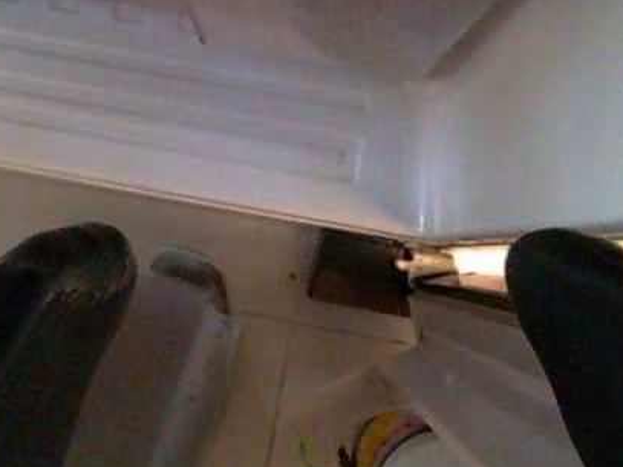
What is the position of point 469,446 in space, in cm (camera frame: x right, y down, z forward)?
(7.5, 10.1, 30.9)

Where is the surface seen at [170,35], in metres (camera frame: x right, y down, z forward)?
(-0.108, -0.151, 0.458)

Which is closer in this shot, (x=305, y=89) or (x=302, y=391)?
(x=305, y=89)

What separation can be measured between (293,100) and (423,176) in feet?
0.38

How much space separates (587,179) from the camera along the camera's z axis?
0.827ft

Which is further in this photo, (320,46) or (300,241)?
(300,241)

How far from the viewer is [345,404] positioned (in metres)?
0.62

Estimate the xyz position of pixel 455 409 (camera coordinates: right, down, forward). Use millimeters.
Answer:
(82, 100, 369)

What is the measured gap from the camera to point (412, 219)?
0.48m

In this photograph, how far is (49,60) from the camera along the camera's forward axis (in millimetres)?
464

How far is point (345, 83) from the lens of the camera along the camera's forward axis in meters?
0.47

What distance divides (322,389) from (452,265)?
201mm

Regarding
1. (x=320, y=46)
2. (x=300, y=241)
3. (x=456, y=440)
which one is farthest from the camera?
(x=300, y=241)

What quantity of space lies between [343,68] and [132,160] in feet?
0.58

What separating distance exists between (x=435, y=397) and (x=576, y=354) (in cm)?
33.1

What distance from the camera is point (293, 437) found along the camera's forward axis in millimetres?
624

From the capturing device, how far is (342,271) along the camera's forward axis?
0.57 metres

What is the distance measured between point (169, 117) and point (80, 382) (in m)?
0.41

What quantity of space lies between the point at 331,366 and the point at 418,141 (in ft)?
0.82

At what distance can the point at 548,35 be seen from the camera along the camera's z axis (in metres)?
0.28

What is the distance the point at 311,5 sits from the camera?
0.35 m

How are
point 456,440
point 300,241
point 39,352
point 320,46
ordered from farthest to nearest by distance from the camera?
point 300,241 > point 320,46 > point 456,440 > point 39,352
